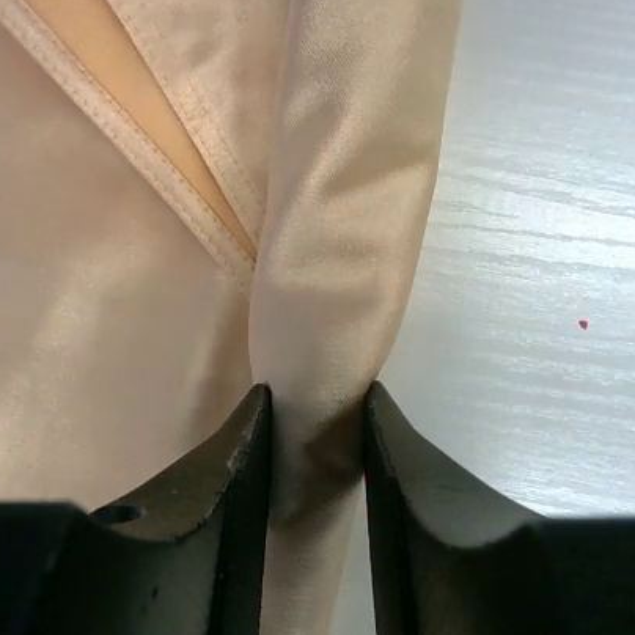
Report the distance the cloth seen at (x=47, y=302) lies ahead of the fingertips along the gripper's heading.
About 3.1 cm along the axis.
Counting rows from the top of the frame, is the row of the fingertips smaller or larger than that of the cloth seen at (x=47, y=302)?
The row number is larger for the fingertips.
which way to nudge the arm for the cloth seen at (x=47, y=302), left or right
Left, as far as I can tell.
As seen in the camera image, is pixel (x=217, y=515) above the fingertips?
No.
